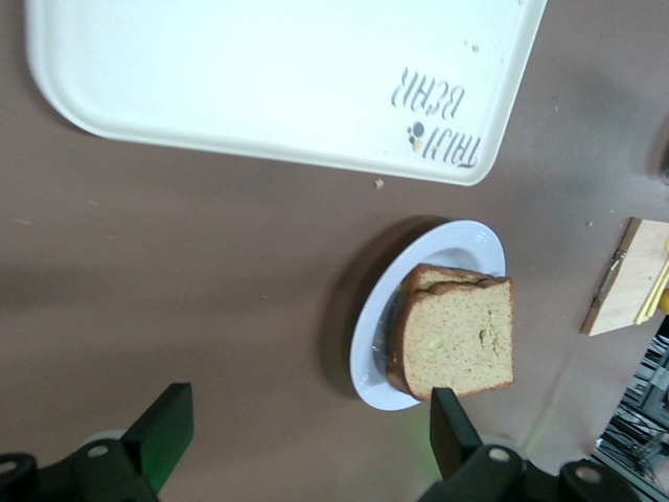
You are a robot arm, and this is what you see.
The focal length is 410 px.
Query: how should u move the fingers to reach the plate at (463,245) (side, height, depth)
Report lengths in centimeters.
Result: 13.6 cm to the right; 5.1 cm up; 24.7 cm forward.
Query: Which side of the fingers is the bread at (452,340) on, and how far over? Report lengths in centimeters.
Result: 11.9 cm to the right.
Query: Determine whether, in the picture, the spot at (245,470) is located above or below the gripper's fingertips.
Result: Below.
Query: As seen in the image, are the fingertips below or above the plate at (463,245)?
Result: Below.
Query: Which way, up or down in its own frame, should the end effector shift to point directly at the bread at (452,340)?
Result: Down.
